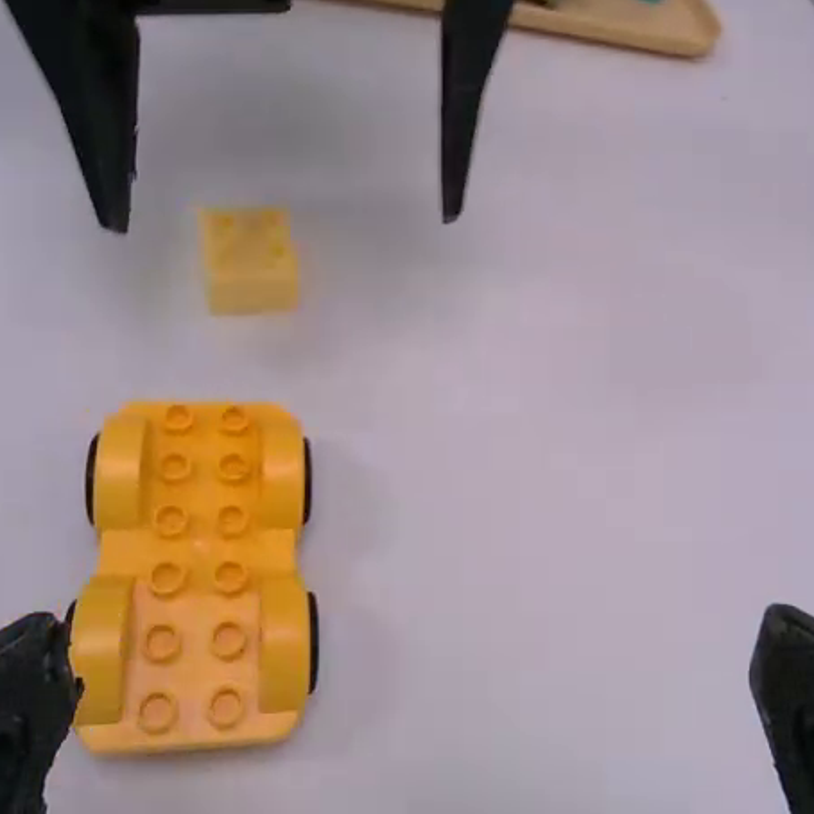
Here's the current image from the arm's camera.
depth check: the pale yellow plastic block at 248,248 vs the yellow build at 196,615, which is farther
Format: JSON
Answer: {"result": "pale yellow plastic block"}
